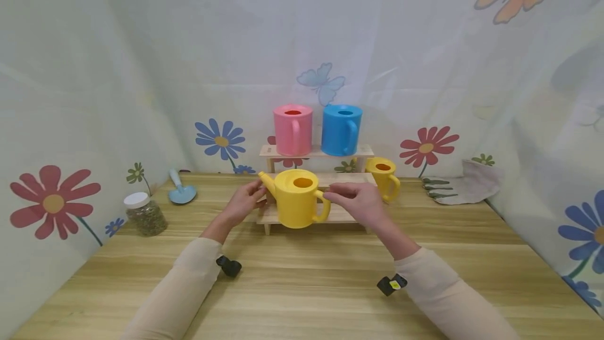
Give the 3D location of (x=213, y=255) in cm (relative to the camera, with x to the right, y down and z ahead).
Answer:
(-17.1, 17.0, 42.3)

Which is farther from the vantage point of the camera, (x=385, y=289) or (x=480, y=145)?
(x=480, y=145)

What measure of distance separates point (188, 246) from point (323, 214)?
0.27m

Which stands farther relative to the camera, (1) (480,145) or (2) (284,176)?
(1) (480,145)

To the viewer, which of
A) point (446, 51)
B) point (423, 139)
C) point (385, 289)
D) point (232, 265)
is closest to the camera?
point (385, 289)

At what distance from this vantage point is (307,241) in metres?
0.54

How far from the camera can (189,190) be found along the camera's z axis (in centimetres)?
71.6

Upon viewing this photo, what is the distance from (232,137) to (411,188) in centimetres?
58.9

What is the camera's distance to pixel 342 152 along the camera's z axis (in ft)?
1.87

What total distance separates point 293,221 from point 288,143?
0.20 meters

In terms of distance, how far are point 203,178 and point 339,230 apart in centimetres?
51.4

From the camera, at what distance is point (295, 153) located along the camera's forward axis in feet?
1.80

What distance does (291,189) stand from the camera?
0.47 metres

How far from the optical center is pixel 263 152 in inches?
23.59

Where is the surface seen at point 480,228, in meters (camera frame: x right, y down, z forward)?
(0.439, 0.161, 0.588)

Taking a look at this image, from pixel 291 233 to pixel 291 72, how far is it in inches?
17.79

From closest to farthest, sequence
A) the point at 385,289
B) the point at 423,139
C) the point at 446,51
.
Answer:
the point at 385,289 → the point at 446,51 → the point at 423,139

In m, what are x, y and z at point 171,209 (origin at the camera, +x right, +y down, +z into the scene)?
(-0.388, 0.121, 0.661)

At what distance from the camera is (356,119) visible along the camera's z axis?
55.0 centimetres

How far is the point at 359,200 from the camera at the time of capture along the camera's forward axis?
0.41 metres

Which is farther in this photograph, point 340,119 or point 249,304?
point 340,119

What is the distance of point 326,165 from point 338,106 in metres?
0.29

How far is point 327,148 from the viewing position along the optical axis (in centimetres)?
58.6
